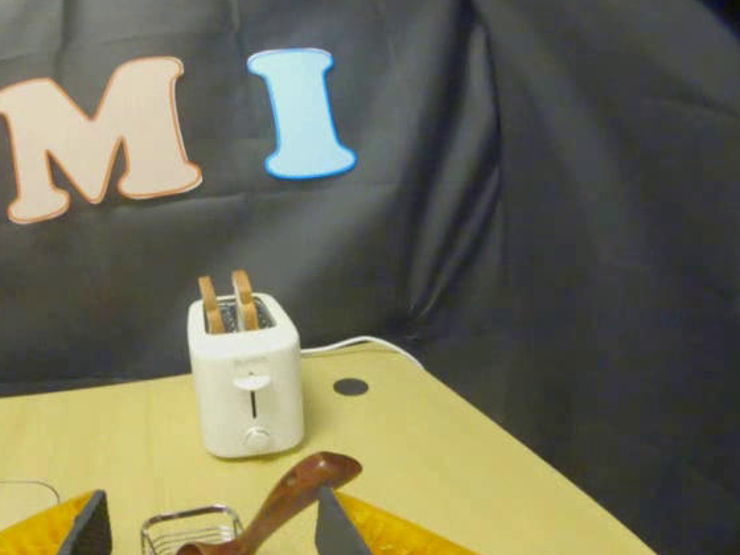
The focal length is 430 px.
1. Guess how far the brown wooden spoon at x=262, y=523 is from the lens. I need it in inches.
7.8
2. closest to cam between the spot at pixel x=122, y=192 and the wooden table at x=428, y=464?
wooden table at x=428, y=464
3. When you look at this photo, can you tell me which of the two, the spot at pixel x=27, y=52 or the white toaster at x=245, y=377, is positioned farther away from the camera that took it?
spot at pixel x=27, y=52
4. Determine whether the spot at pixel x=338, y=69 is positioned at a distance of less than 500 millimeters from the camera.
No
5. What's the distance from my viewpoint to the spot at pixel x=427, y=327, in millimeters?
839
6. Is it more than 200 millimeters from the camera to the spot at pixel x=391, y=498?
Yes
